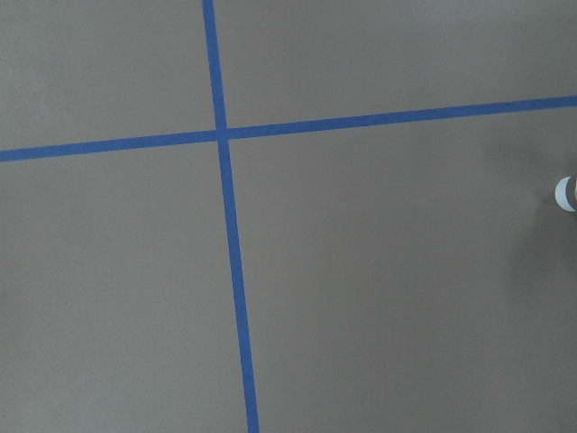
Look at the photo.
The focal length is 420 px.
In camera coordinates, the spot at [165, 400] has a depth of 37.8 centimeters.
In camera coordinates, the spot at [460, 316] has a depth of 39.0 centimeters.
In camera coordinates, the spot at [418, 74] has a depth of 39.0 centimeters.
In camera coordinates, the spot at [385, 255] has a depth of 38.8 centimeters.
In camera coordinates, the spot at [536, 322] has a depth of 39.3 centimeters.
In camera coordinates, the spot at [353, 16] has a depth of 38.8 centimeters.
